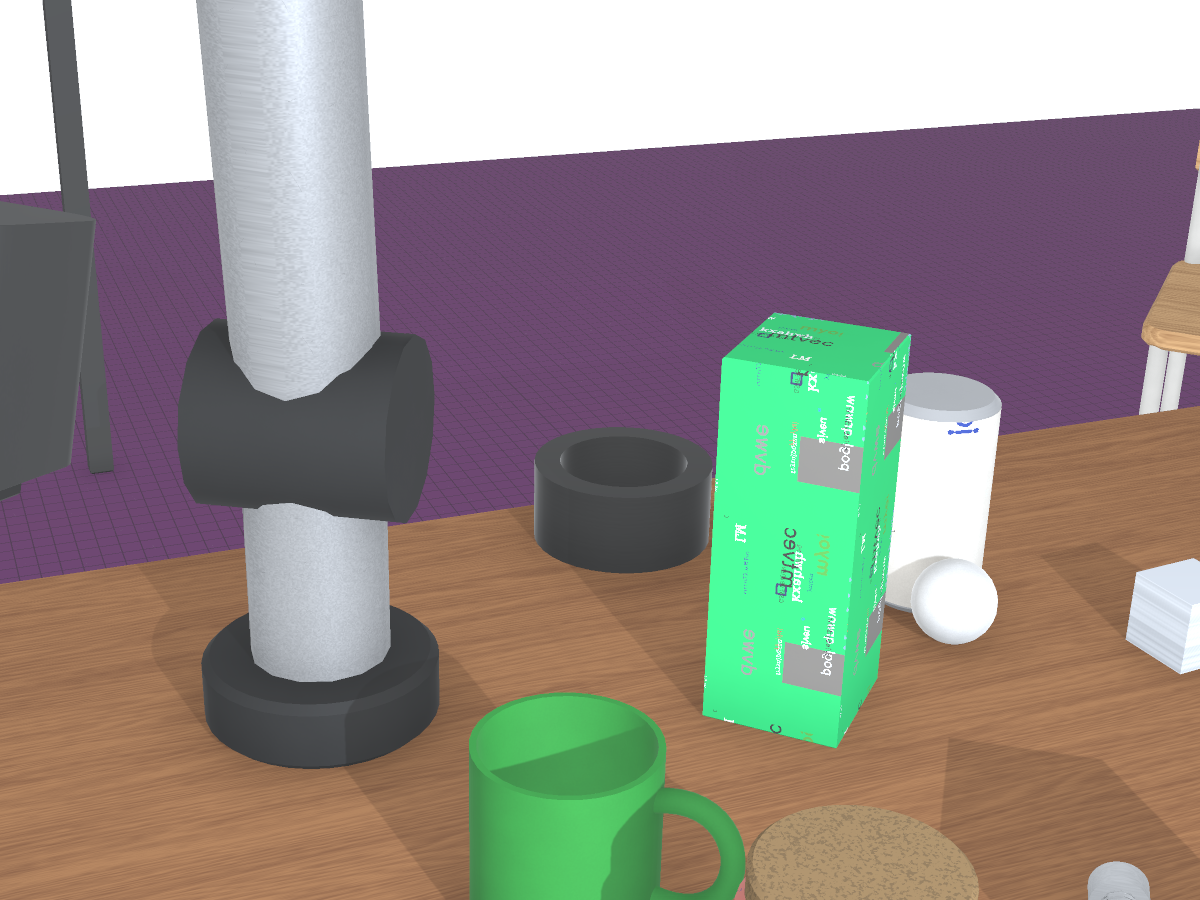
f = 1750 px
- Which of the point at <778, 626> and the point at <1125, 339> is at the front, depth-wise?
- the point at <778, 626>
- What's the camera depth reading for the can at <941, 477>?
- around 37.0 in
- Range to the point at <1167, 688>?
- around 35.8 in
- Which is closer to where the photo was taken from, the point at <931, 762> or the point at <520, 830>?
- the point at <520, 830>
- depth of the point at <361, 700>
- around 32.0 in
- Which is closer to where the photo was taken from, the box at <803, 524> or the point at <1194, 561>?
- the box at <803, 524>
- Tell me how far into the scene the ball at <954, 601> sits, measured from the camera.
- around 36.3 in
